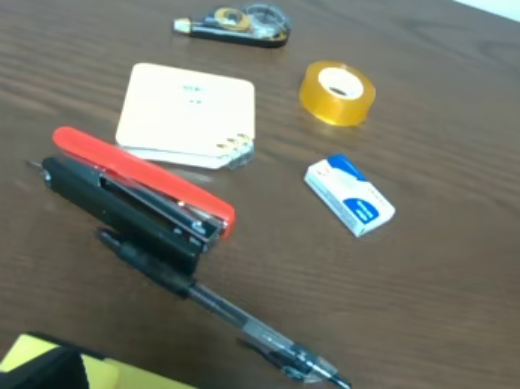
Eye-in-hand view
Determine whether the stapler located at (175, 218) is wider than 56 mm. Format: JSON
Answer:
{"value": false}
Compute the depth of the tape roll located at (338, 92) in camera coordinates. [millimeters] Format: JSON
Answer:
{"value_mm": 358}
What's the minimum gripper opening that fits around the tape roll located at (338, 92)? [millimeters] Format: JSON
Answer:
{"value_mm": 53}
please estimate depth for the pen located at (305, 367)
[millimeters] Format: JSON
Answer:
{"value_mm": 227}
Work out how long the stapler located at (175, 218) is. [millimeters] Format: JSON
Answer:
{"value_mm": 96}
